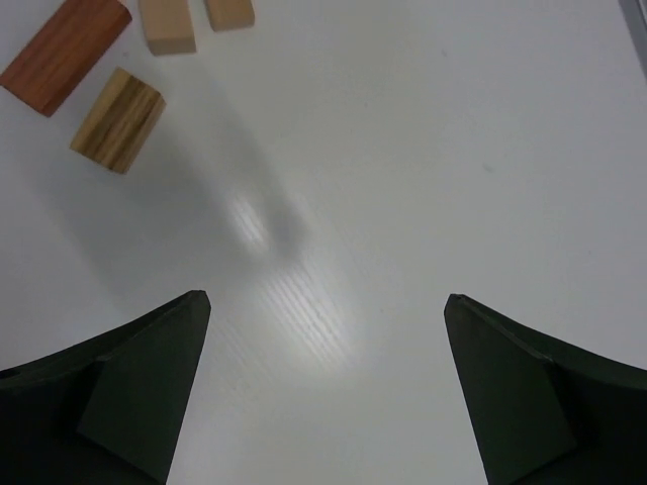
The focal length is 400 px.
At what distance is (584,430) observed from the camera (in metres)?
0.07

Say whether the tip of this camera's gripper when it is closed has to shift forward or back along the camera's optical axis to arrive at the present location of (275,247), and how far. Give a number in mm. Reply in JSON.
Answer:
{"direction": "forward", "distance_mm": 163}

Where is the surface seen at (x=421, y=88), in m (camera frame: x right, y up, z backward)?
(0.076, 0.134, -0.332)

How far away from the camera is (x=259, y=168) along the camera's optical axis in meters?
0.30

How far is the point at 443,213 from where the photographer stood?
0.35 meters

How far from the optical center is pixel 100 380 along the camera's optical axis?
0.08 meters

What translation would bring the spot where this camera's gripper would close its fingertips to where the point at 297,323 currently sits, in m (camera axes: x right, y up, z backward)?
(-0.024, -0.040, -0.174)

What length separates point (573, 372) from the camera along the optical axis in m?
0.08

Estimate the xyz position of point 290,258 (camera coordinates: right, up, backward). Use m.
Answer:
(-0.032, -0.009, -0.316)

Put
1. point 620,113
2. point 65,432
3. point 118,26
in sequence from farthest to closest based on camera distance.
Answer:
point 620,113 → point 118,26 → point 65,432

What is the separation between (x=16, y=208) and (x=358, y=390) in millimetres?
289

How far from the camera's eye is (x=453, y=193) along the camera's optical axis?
0.35 meters

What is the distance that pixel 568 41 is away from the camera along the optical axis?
0.37 m

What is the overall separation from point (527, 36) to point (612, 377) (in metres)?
0.38

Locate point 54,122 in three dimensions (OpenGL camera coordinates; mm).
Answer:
(-187, 84, -265)

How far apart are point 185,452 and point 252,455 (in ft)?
0.17

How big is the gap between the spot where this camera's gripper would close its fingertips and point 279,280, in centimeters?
17.1

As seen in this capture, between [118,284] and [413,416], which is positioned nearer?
[118,284]

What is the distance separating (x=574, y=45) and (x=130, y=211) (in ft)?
1.36

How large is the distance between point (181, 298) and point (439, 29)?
0.32 meters

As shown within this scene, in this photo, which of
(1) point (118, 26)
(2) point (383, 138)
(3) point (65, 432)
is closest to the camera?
(3) point (65, 432)

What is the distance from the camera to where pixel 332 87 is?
0.31 m

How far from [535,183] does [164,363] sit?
1.196 feet

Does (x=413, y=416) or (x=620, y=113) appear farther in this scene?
(x=620, y=113)

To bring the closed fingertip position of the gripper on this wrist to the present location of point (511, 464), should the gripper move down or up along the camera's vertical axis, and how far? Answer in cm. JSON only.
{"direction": "down", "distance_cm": 3.3}

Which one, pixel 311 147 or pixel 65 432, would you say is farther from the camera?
pixel 311 147

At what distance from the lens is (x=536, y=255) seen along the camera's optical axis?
0.38 meters
